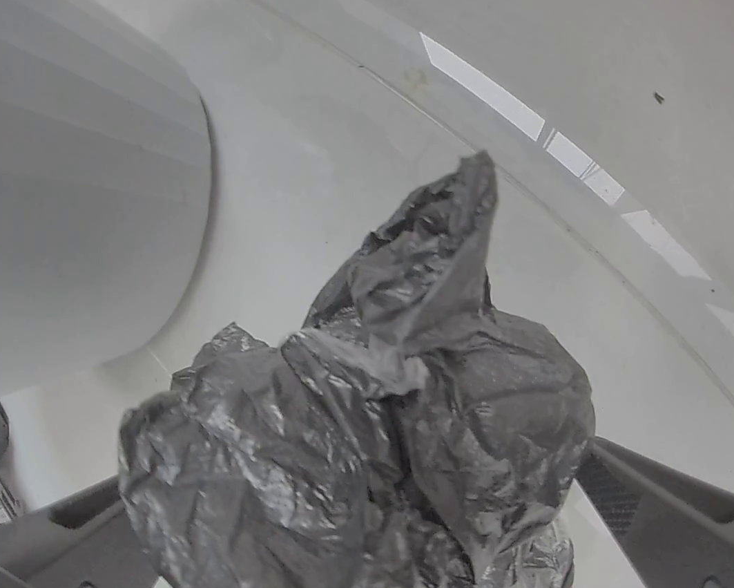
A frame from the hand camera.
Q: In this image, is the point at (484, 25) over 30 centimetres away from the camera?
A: no
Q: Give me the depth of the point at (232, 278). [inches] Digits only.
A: 6.6
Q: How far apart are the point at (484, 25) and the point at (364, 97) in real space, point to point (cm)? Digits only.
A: 6.0
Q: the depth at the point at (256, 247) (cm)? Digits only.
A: 16.3
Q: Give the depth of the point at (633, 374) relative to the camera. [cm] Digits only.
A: 11.8
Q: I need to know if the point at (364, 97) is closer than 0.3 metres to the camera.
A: yes
